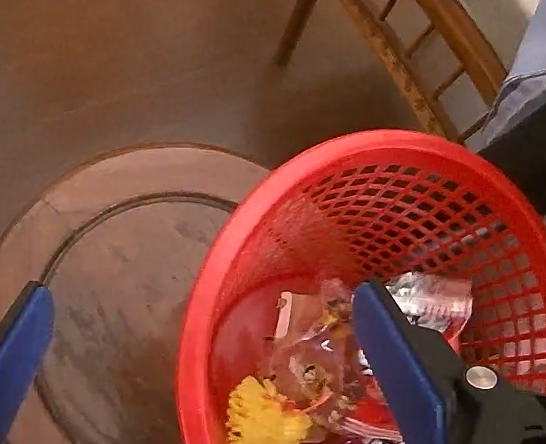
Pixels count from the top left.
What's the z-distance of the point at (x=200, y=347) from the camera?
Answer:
Roughly 15.1 cm from the viewpoint.
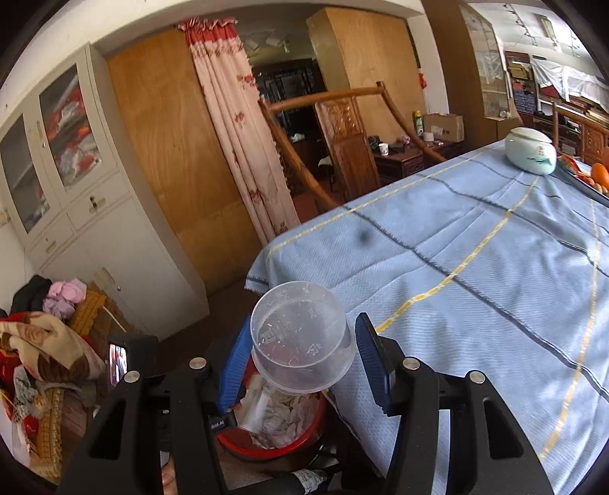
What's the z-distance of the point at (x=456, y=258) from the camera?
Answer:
Roughly 20.4 cm from the viewpoint.
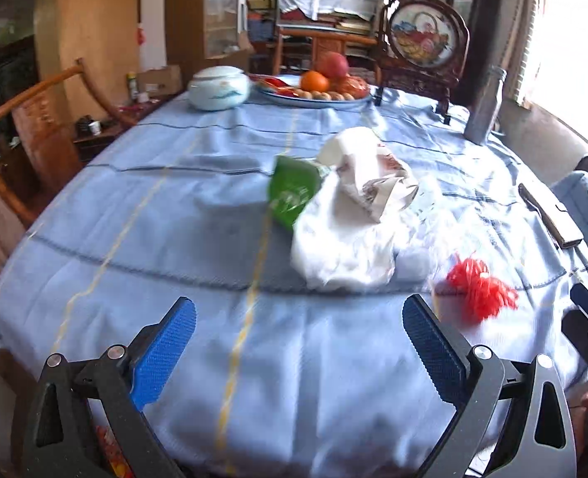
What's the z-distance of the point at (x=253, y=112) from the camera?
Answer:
Roughly 48.2 cm from the viewpoint.
